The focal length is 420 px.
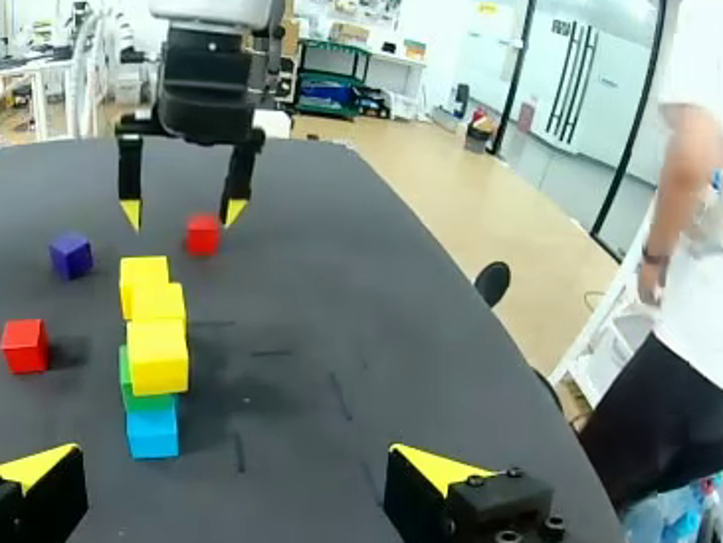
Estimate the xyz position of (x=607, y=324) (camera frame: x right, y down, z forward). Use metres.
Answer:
(0.957, 0.169, 1.395)

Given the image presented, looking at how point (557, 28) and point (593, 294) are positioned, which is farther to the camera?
point (557, 28)

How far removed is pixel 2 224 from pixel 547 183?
425.0 centimetres

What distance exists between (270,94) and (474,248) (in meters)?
1.578

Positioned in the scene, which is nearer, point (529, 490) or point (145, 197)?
point (529, 490)

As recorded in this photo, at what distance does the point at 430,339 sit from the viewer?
39.2 cm

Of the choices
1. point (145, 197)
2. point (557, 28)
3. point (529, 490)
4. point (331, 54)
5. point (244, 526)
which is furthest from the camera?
point (331, 54)

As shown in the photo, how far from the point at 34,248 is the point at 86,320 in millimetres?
142

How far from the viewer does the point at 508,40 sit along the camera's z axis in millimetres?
4067

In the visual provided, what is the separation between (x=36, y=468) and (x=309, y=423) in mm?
227

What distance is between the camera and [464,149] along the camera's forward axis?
415.9cm

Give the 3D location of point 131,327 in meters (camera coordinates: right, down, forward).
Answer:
(-0.119, 0.029, 0.194)

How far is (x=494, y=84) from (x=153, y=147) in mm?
4708

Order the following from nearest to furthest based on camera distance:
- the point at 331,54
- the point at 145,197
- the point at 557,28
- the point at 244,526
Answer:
the point at 244,526 → the point at 145,197 → the point at 557,28 → the point at 331,54

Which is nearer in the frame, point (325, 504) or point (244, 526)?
point (244, 526)

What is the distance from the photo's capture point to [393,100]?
4518 mm

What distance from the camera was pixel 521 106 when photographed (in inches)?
160.36

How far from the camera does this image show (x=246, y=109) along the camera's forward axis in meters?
0.283

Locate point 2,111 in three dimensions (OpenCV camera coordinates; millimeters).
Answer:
(-3284, -1692, 2722)

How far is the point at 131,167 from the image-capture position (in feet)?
1.045

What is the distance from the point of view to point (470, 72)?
4.756 metres

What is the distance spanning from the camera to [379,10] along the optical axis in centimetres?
414.6

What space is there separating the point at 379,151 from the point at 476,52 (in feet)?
8.339
